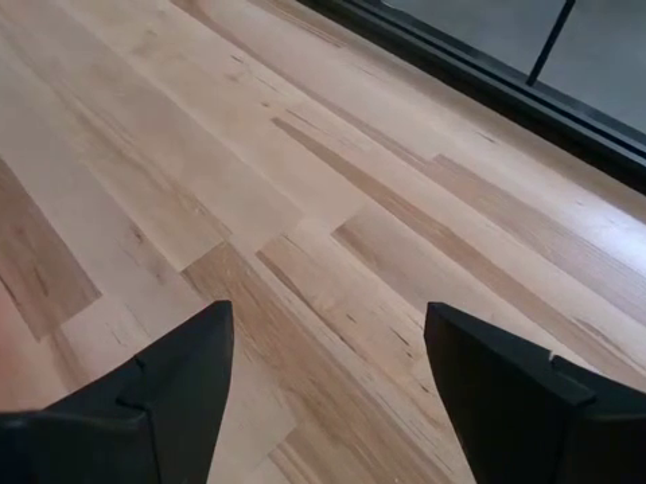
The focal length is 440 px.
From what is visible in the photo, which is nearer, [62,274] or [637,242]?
[62,274]

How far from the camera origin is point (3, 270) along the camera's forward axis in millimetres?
268

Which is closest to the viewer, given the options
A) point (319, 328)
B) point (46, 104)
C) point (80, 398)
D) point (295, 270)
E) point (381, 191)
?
point (80, 398)

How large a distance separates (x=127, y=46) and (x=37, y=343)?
296 mm

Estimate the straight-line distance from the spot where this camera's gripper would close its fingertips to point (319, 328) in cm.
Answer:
15.0

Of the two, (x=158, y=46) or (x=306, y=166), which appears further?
(x=158, y=46)

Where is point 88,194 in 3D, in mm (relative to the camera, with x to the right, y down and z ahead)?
(-171, -35, 305)

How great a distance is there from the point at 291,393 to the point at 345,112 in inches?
9.01

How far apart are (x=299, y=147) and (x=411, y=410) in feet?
0.667

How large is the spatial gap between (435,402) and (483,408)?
0.166m

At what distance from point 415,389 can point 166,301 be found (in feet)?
0.503

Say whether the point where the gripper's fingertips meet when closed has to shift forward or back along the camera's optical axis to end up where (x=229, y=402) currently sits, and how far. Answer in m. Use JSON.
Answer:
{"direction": "forward", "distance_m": 0.121}

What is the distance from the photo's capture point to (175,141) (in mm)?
336

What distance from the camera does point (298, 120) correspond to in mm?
352

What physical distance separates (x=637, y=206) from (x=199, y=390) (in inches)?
13.34

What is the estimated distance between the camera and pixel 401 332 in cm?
25.6

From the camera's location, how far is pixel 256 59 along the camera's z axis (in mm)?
396

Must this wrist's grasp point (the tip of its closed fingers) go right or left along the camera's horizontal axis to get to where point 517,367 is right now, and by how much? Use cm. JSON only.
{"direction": "right", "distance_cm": 2.8}

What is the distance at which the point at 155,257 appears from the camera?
0.912 ft

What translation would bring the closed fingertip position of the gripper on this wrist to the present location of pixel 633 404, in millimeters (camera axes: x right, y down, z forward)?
(39, 3, -48)

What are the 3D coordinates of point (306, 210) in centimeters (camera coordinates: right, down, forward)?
(-1.2, -2.2, 30.3)

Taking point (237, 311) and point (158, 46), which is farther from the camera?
point (158, 46)

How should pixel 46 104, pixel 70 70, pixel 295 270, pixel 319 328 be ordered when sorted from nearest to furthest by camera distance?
pixel 319 328 < pixel 295 270 < pixel 46 104 < pixel 70 70

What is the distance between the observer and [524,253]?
0.288 meters

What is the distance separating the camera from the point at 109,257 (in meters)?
0.277

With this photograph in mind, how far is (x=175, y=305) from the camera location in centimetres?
26.0

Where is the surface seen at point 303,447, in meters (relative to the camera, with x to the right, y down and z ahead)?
(-0.010, 0.104, 0.220)
